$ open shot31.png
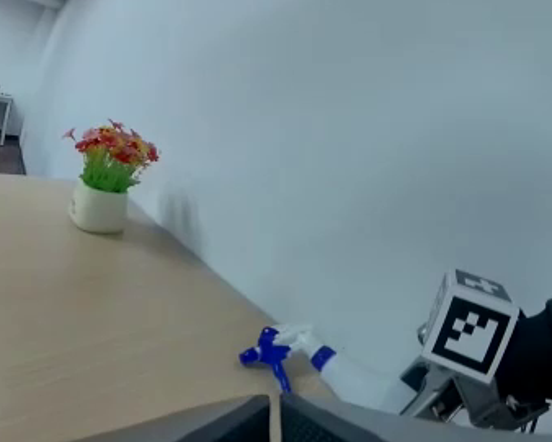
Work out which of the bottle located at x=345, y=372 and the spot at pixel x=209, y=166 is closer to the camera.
The bottle located at x=345, y=372
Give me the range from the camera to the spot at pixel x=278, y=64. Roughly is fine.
18 inches
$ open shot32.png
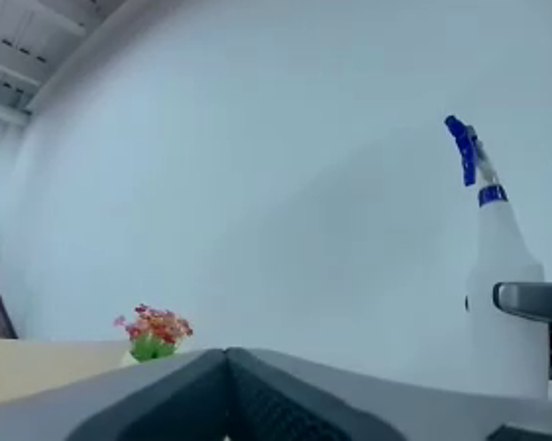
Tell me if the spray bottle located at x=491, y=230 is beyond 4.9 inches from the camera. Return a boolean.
True
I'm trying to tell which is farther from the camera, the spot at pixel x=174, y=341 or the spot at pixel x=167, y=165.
The spot at pixel x=167, y=165
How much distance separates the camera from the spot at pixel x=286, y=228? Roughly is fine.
29 inches
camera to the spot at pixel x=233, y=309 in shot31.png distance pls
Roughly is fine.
16 inches
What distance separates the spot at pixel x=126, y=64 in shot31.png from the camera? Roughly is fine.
32 inches
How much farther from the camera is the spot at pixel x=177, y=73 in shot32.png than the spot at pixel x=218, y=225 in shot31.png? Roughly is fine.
30 inches
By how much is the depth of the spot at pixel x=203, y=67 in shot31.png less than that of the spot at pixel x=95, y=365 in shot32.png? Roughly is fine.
4 inches
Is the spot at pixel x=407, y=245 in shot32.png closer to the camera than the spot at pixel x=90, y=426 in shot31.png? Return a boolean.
False
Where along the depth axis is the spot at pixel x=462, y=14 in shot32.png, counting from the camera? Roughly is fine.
24 inches
